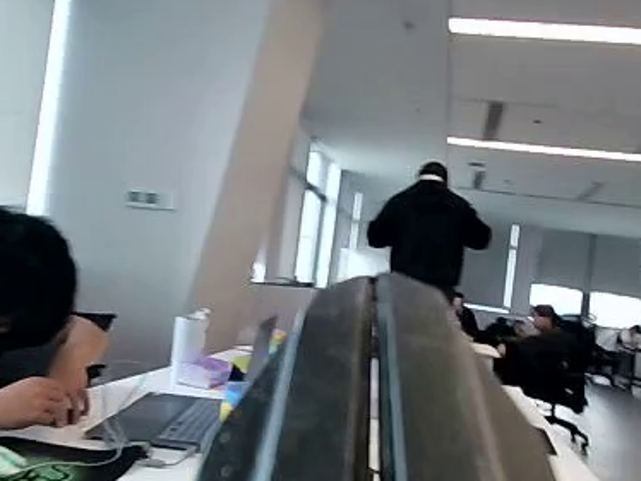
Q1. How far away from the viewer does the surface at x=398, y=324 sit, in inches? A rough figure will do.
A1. 3 inches

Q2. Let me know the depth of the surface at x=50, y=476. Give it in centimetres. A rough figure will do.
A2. 75 centimetres

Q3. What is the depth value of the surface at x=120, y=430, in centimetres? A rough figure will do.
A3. 96 centimetres

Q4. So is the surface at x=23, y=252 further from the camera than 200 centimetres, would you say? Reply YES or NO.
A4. NO

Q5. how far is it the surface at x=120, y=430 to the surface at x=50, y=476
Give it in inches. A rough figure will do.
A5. 8 inches

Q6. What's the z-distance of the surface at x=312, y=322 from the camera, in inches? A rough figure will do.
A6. 3 inches

